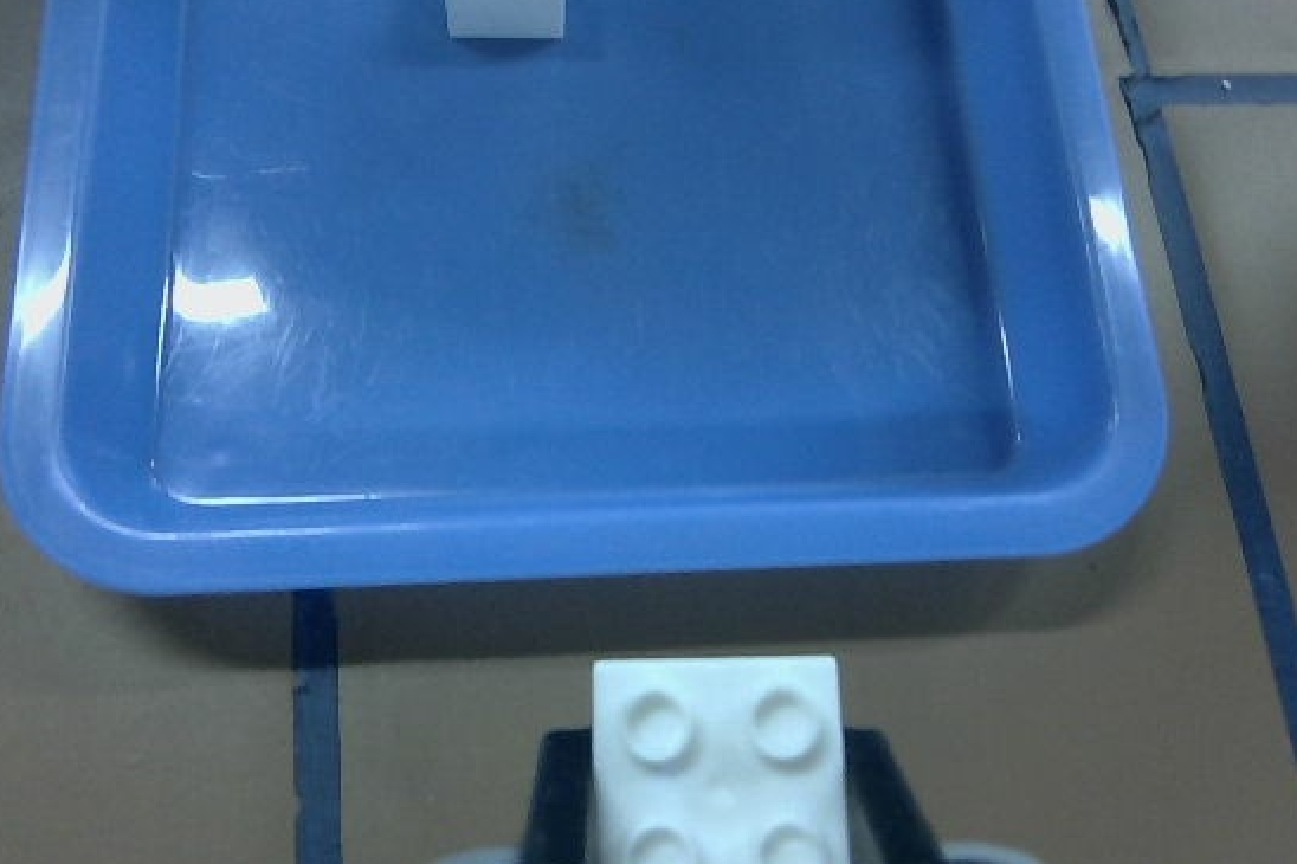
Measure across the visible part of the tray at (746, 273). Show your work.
Real size ≈ 26.0 cm
Edge pixels: (24, 213), (1123, 213)
Size in the image = 1123 − 24 = 1099 px
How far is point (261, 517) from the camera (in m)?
0.255
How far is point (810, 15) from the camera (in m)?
0.321
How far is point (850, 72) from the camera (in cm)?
31.6
